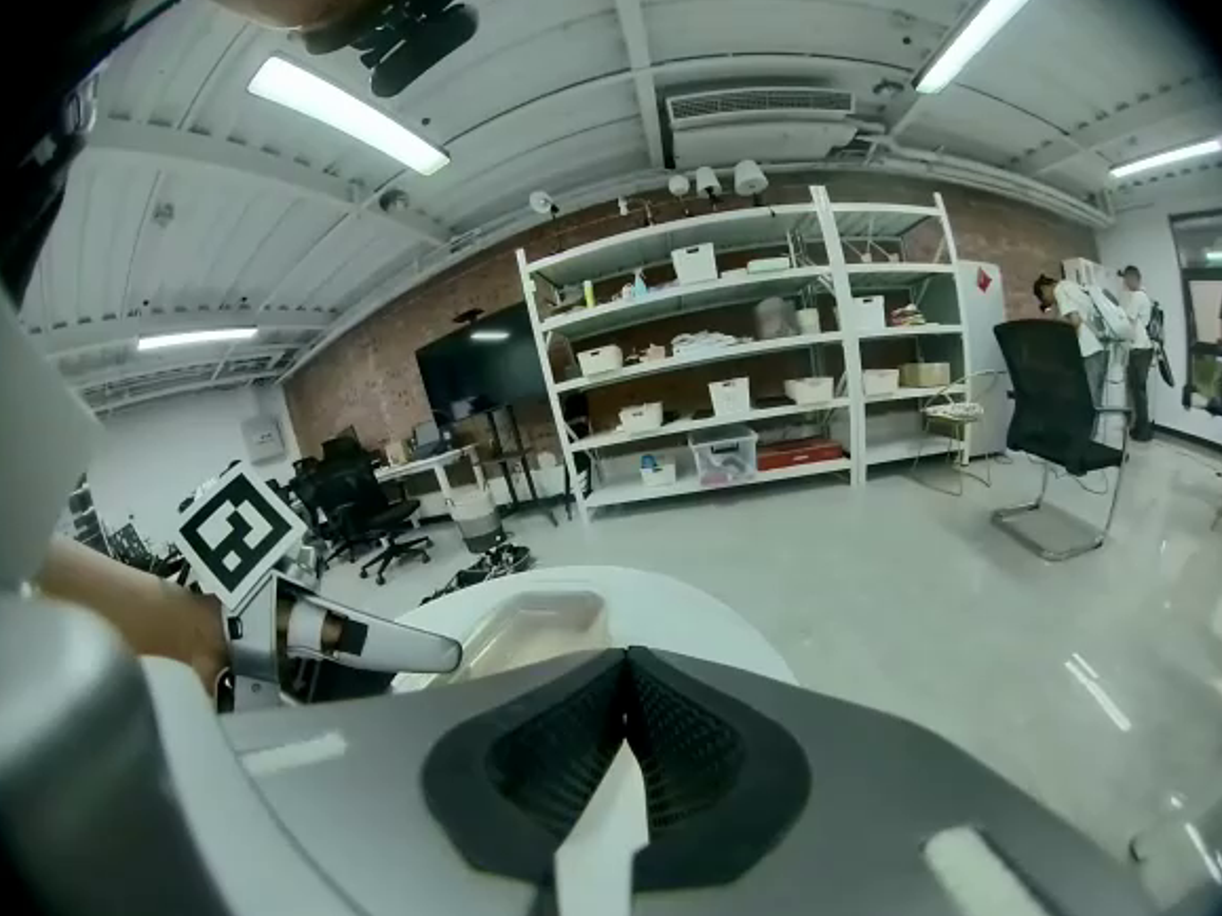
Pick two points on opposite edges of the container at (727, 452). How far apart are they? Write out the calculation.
Physical span ≈ 41.9 cm
Opposite edges: (697, 462), (757, 449)
Apparent span = √((757 - 697)² + (462 - 449)²) = 61 px
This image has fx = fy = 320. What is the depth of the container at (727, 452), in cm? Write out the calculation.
Depth = focal length × physical span / apparent span = 320 × 41.9 / 61 = 219.8 cm
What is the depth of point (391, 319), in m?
2.884
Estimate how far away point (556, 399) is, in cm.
228.1
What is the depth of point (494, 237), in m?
2.412
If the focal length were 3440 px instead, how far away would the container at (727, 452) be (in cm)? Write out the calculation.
Depth = focal length × physical span / apparent span = 3440 × 41.9 / 61 = 2362.9 cm
